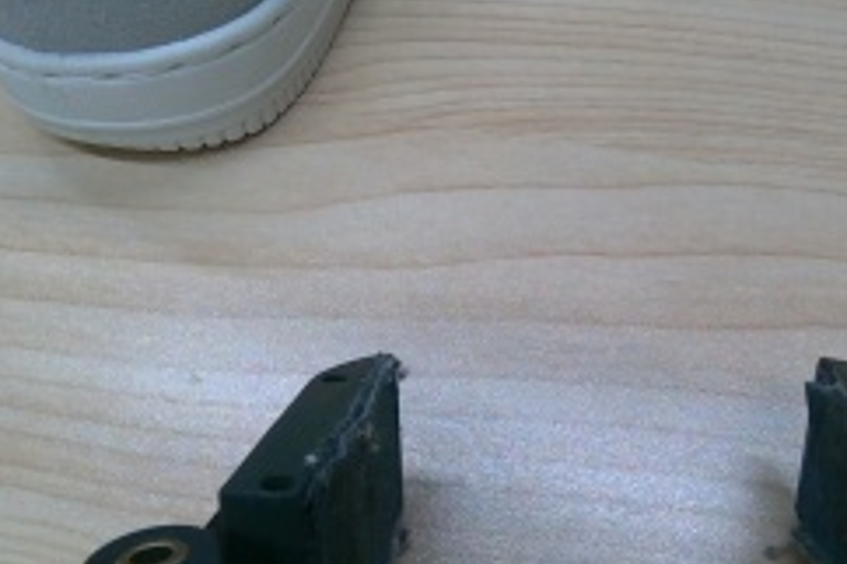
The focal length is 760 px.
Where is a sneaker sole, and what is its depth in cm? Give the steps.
Location: (183, 96)
Edge pixels: (2, 84), (325, 51)
Span in pixels = √((325 - 2)² + (84 - 51)²) = 325 px
Physical span ≈ 5.4 cm
Distance = focal length · physical span / span in pixels = 760 · 5.4 / 325 = 12.6 cm
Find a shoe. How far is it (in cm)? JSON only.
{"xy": [141, 57], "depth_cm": 11.9}
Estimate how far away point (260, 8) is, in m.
0.126
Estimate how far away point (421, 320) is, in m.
0.122
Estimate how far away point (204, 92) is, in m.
0.127
